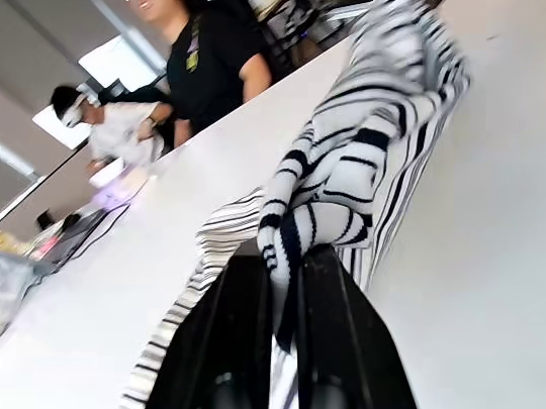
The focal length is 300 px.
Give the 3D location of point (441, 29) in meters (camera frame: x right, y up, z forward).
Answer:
(0.112, 0.116, 0.206)

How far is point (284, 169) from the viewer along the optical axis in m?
0.101

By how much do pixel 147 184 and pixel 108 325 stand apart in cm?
56.3

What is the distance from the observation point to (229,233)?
324 millimetres

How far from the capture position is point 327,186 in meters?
0.099

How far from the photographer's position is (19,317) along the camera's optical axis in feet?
2.352

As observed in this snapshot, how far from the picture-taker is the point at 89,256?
700mm

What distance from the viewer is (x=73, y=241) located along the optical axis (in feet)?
2.911

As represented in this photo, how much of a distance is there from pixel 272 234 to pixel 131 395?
0.813ft

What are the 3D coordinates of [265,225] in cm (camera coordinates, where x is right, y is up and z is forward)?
(-0.2, -0.6, 8.4)

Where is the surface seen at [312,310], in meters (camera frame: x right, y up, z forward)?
(0.008, -0.022, 0.061)

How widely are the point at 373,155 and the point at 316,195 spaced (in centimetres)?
2.5

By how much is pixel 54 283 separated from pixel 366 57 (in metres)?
0.832

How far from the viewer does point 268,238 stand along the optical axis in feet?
0.261

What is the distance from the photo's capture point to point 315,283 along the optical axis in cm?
6.7

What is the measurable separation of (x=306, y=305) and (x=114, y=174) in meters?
0.939

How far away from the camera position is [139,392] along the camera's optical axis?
9.52 inches

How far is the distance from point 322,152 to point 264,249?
0.150 ft
